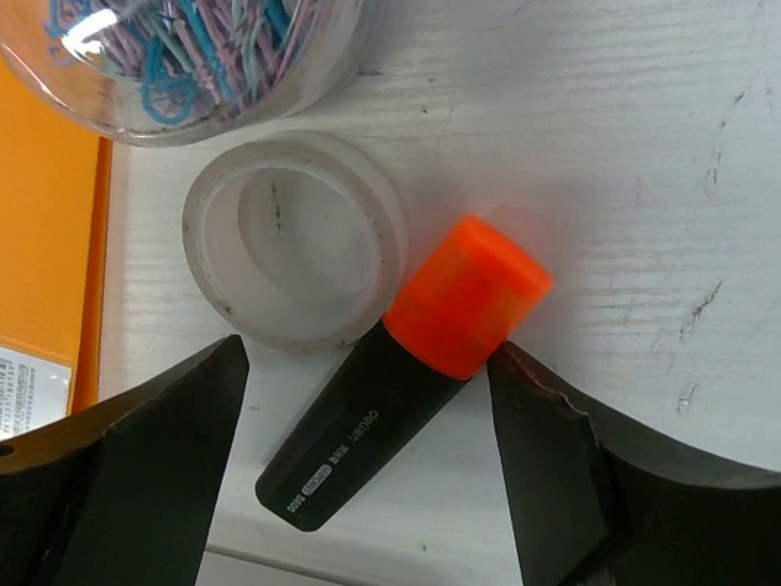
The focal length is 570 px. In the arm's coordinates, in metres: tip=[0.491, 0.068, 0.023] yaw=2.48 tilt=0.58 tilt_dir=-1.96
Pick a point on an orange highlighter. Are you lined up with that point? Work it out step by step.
Orange highlighter: at (479, 285)
Going straight down, the gripper lands at: (366, 354)
Gap right in the image ≈ 0.029 m
Gap up in the image ≈ 0.025 m
Image right, in the arm's axes = (cos(yaw), sin(yaw)) = (cos(2.48), sin(2.48)) = (-0.789, 0.614)
Image up, in the arm's axes = (-sin(yaw), cos(yaw)) = (-0.614, -0.789)
Move = gap right · image right + gap up · image up = 0.029 · (-0.789, 0.614) + 0.025 · (-0.614, -0.789) = (-0.038, -0.002) m
New position = tip + move = (0.491, 0.068) + (-0.038, -0.002) = (0.453, 0.066) m
Distance to move = √((-0.038)² + (-0.002)²) = 0.038 m
Lined up (within 0.02 m)? 0.038 ≥ 0.02, so no
